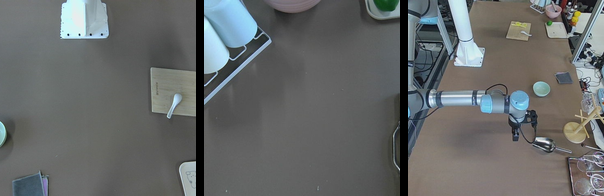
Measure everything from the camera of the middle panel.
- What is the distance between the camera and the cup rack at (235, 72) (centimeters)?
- 43.9 cm
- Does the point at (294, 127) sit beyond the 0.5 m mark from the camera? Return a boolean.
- false
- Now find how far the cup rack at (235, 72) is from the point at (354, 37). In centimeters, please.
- 28.5 cm
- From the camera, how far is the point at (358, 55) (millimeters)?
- 425 mm
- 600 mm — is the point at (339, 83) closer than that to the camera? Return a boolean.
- true
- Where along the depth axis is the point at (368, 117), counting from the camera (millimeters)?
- 392 mm
